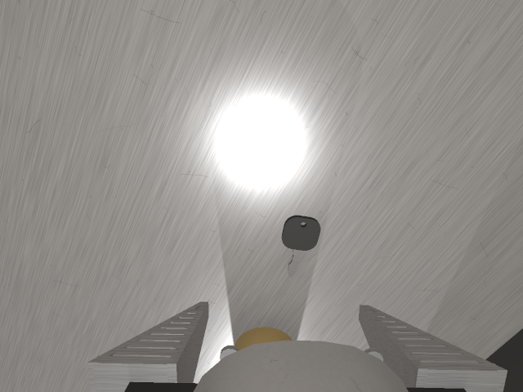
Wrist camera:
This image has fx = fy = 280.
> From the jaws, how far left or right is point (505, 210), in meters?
Just about 0.161 meters to the right.
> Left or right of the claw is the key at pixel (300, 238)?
right
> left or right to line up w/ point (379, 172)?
I'd say right.
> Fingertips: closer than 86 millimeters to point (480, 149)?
No
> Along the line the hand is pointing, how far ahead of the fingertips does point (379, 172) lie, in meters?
Close to 0.077 meters.
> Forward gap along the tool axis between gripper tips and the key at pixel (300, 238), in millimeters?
Around 82 millimeters forward.
